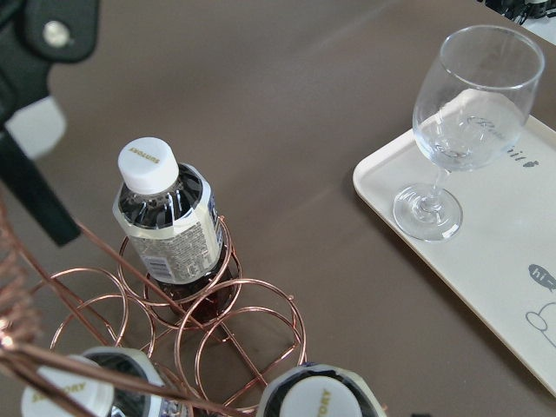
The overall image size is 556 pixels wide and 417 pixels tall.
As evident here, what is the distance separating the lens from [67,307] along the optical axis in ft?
1.346

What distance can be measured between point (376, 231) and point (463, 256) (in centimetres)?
8.6

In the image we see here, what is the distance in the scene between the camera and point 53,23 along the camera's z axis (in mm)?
82

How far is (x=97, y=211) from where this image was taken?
0.470 m

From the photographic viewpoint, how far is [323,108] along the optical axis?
0.517 meters

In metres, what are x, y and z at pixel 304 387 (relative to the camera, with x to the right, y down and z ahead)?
(0.010, 0.068, 0.151)

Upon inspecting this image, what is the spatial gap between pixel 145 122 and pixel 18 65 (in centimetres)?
47.9

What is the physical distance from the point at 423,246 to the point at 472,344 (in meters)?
0.099

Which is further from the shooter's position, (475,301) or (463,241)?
(463,241)

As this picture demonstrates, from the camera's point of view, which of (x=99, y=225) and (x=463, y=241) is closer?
(x=463, y=241)

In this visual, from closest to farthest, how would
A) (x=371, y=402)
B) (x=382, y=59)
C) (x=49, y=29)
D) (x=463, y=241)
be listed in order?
(x=49, y=29) < (x=371, y=402) < (x=463, y=241) < (x=382, y=59)

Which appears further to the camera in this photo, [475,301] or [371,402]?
[475,301]

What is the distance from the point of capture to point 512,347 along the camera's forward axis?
33.8 centimetres

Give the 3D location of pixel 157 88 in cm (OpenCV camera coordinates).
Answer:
(-17.3, -16.9, 57.1)

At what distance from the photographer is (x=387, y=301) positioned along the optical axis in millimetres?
380

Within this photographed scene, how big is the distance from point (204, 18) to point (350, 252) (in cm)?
46.3

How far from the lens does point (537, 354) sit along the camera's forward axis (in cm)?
34.0

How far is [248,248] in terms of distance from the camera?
1.392ft

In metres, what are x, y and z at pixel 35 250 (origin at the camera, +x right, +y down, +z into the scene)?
(-0.275, 0.049, 0.452)

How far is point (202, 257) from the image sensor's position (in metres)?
0.280

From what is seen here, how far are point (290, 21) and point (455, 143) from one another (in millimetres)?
429

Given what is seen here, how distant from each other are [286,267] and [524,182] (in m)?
0.270

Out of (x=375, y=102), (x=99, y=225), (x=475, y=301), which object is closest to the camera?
(x=475, y=301)
